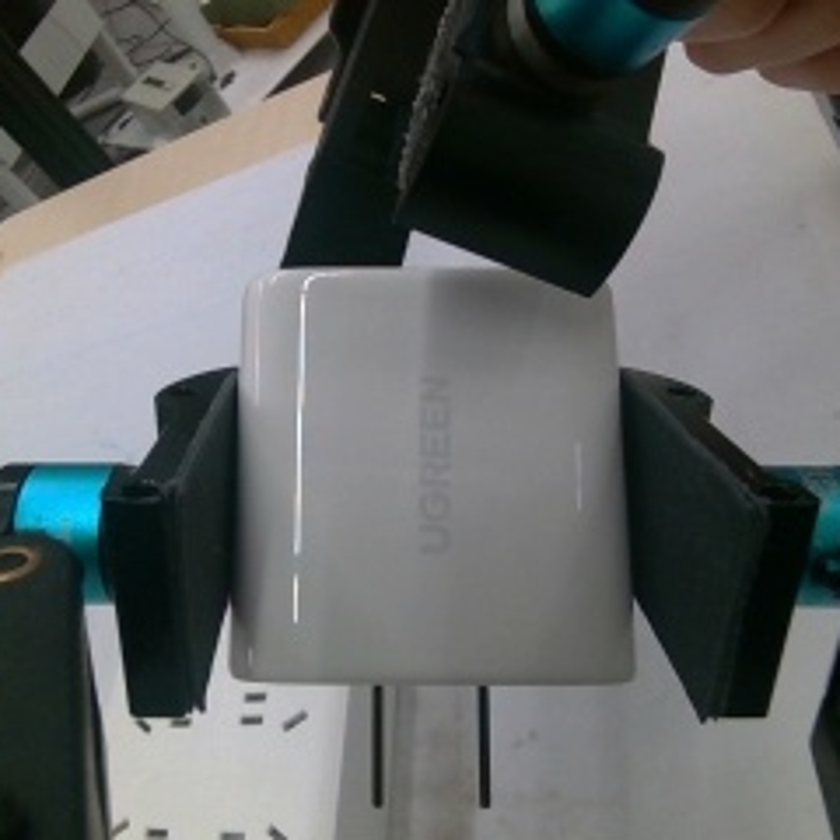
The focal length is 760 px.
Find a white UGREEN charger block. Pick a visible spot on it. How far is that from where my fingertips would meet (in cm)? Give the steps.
Where the fingertips would meet: at (422, 469), depth: about 11.4 cm
White UGREEN charger block: at (432, 572), depth: about 9.0 cm
Forward = object depth - fingertip depth = 9.0 - 11.4 = -2.4 cm
Right of the fingertips: about -0.1 cm
Down from the fingertips: about 1.1 cm
Distance = sqrt(forward^2 + right^2 + down^2) = sqrt((-2.4)^2 + (-0.1)^2 + 1.1^2) = 2.6 cm
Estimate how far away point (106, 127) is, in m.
2.25
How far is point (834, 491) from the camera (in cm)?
7.8
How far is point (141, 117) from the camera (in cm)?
199.6
